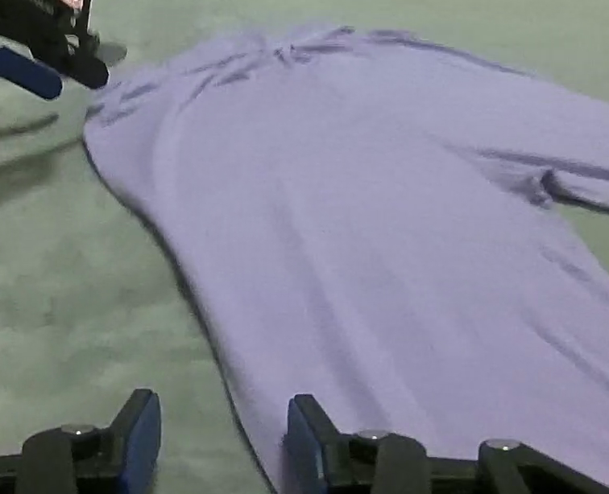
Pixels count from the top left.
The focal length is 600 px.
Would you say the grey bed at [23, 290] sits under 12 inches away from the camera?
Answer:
Yes
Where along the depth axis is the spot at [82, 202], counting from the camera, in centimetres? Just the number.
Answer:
28.1
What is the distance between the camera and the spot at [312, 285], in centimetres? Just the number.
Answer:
23.0
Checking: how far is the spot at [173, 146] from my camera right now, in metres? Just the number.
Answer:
0.318
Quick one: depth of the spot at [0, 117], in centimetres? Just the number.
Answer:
37.0
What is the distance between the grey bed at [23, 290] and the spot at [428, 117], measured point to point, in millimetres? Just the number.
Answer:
251
